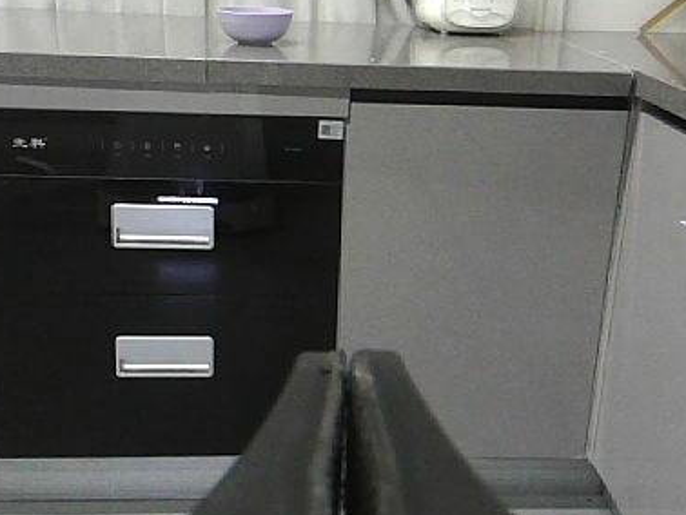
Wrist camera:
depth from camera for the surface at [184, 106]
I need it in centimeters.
141.8
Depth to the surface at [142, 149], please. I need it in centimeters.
144.2
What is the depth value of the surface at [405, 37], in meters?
1.770
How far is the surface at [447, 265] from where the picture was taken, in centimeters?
154.2
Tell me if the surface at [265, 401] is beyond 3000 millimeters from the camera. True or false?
false
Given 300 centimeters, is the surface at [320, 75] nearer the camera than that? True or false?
true
